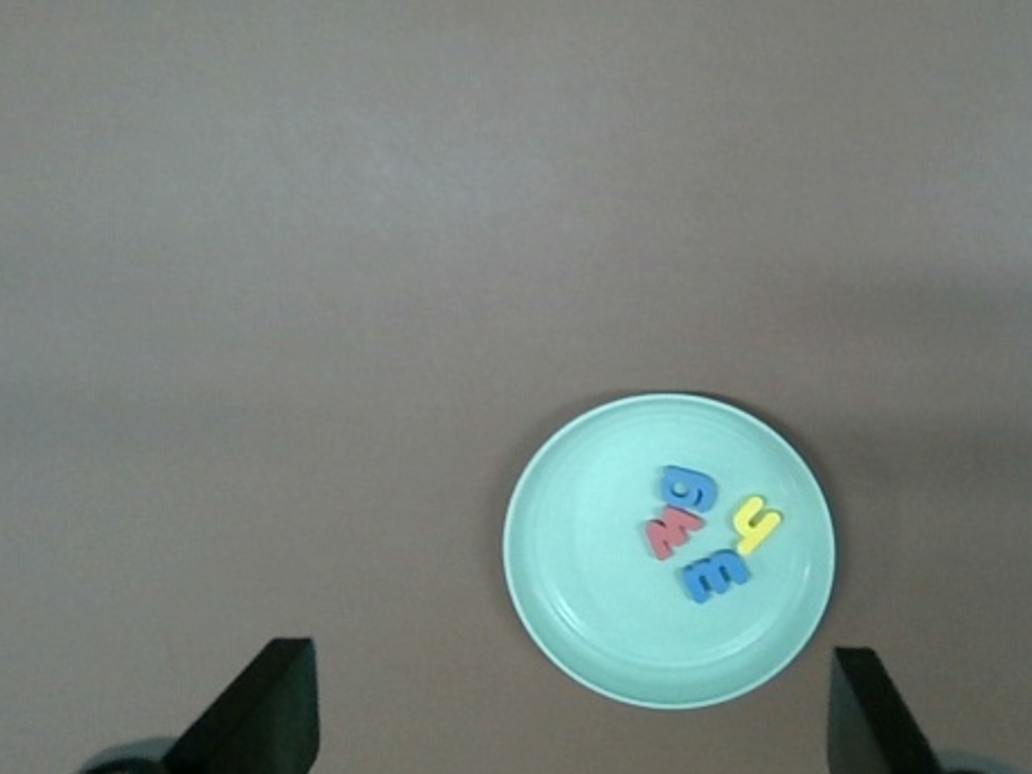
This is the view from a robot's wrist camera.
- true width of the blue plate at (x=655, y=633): 199 mm
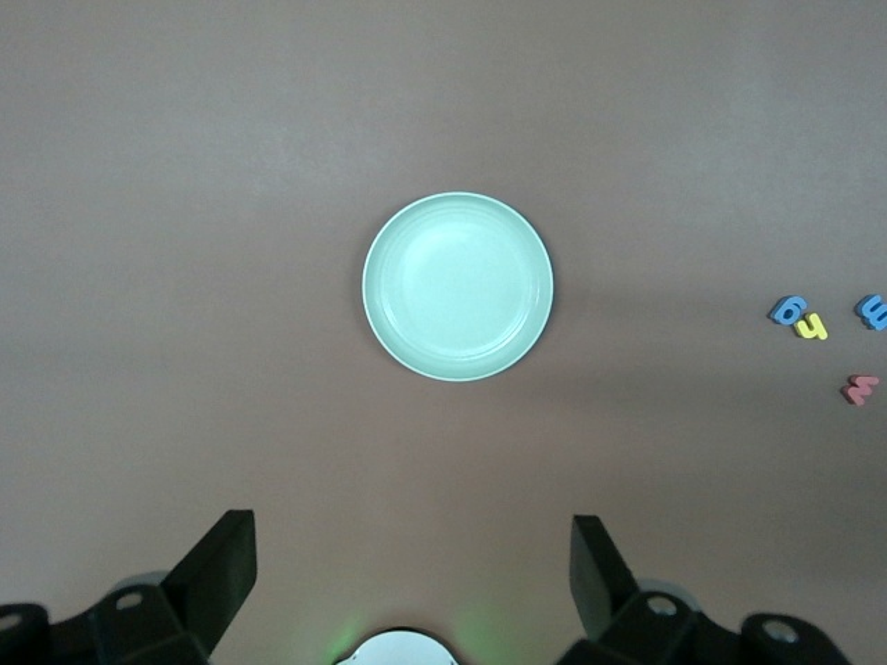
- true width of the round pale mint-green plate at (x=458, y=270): 198 mm
